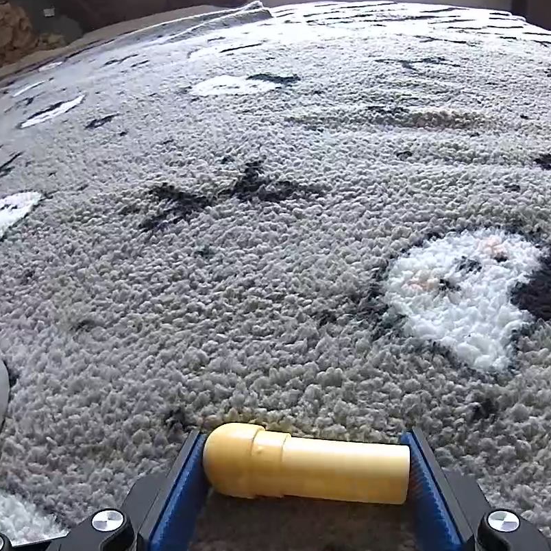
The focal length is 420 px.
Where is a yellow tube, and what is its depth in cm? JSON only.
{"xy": [247, 460], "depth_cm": 10.6}
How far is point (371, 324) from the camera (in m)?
0.146
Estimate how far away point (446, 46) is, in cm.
39.5
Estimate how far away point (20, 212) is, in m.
0.233
